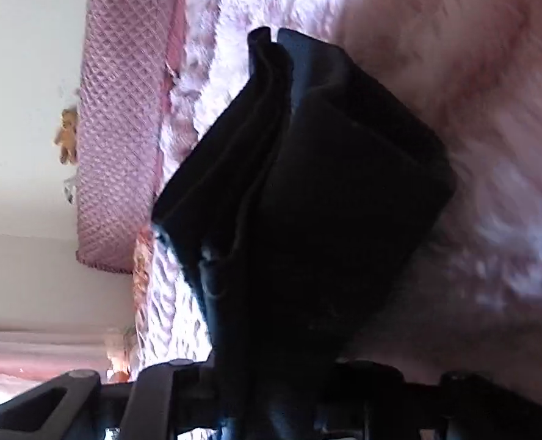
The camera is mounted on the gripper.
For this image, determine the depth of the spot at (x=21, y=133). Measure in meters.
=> 2.341 meters
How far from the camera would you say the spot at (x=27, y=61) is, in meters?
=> 2.116 meters
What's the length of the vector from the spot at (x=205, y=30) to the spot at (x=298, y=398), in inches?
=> 32.9 inches
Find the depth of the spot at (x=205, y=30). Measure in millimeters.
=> 815 millimeters
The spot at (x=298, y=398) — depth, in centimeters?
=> 9.0 centimeters
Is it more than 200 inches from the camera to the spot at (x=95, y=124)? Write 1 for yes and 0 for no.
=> 0
